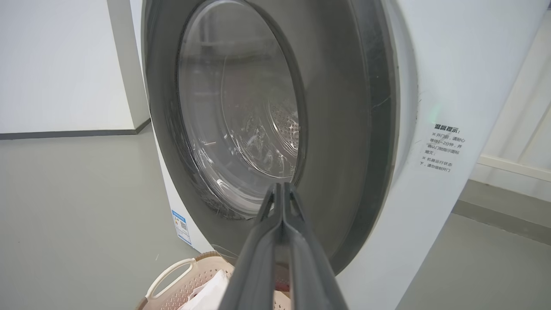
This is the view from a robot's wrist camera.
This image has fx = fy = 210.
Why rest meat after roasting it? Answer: Resting lets the juices settle back into the meat, so it stays moist when cut.
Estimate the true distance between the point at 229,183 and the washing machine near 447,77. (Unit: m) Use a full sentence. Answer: The distance from the point at 229,183 to the washing machine near 447,77 is 0.36 metres.
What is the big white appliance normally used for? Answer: It is normally used for washing clothes.
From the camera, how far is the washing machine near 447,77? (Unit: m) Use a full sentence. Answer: The distance between the lens and the washing machine near 447,77 is 0.20 metres.
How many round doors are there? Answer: There is one round door.
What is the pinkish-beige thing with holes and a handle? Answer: A laundry basket
